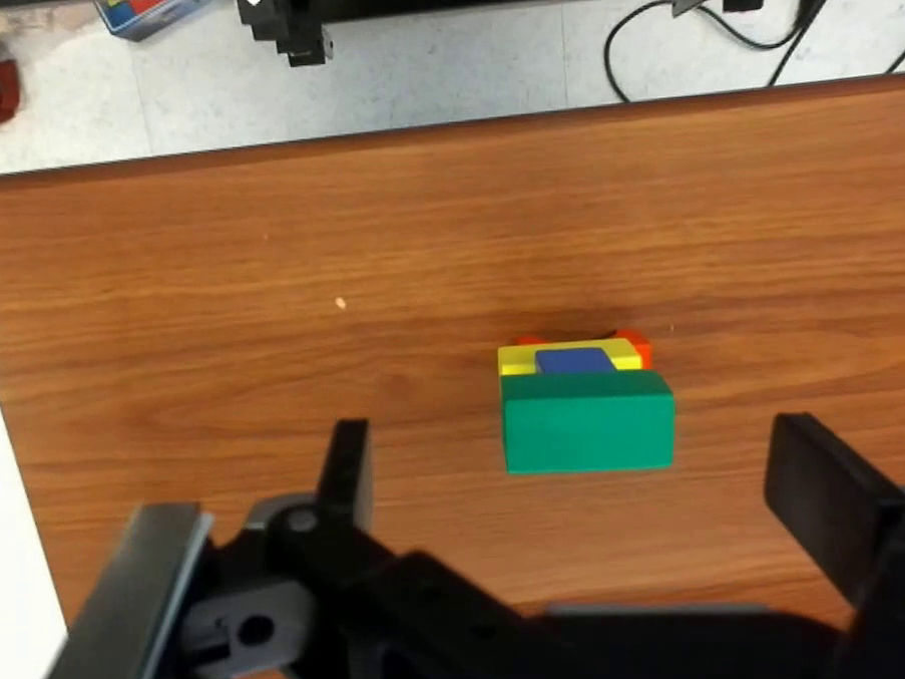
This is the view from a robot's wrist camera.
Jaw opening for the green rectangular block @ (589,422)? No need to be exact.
0.04m
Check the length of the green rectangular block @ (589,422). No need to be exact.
0.06m
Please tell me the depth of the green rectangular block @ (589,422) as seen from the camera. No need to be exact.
0.26m
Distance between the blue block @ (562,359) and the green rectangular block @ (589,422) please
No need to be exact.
0.05m
